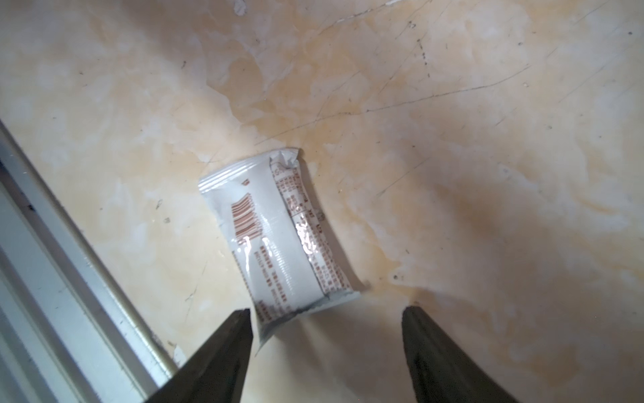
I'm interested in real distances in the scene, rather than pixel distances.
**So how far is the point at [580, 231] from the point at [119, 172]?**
about 0.246 m

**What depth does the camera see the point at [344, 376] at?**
about 0.111 m

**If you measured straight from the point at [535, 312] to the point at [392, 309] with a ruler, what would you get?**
about 0.064 m

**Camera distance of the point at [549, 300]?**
about 0.104 m

